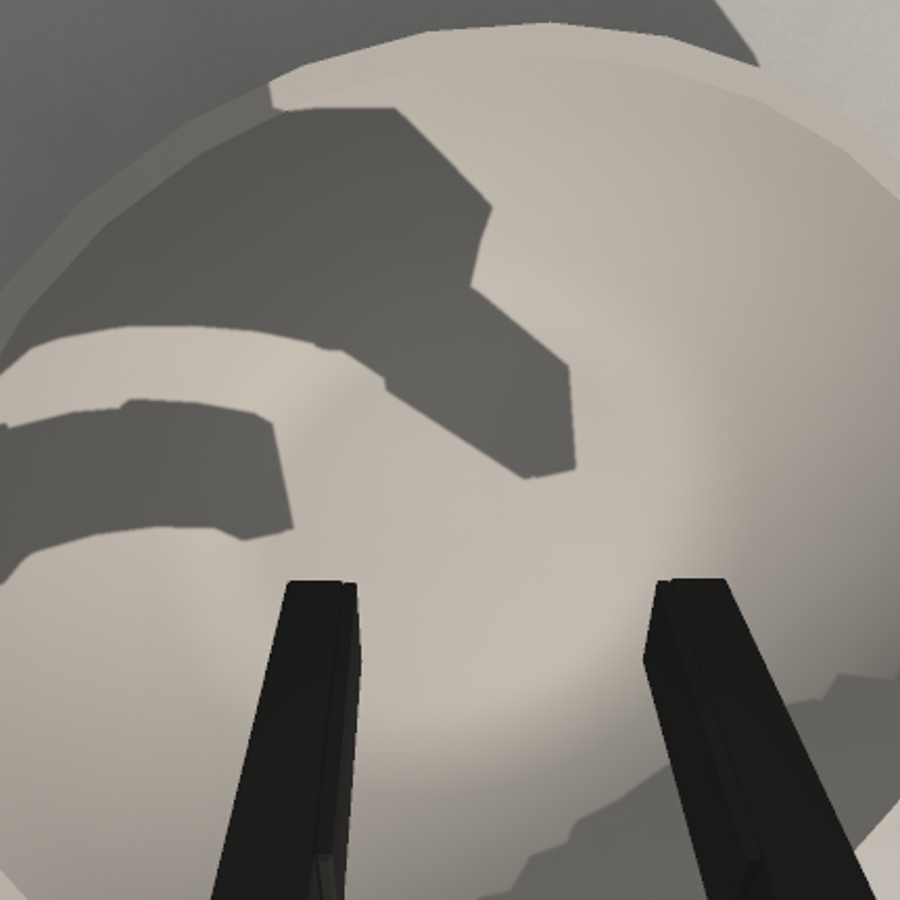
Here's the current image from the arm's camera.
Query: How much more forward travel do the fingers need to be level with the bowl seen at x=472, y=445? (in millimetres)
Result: Around 26 millimetres
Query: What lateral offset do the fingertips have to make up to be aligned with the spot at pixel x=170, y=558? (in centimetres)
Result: Left: 4.7 centimetres
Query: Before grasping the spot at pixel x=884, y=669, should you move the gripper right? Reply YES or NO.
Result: YES
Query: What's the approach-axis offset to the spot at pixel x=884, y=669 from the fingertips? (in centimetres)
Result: Around 0.8 centimetres
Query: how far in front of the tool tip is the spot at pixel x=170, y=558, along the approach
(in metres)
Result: Around 0.011 metres
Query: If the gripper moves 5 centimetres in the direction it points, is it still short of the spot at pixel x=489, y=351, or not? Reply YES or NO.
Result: NO
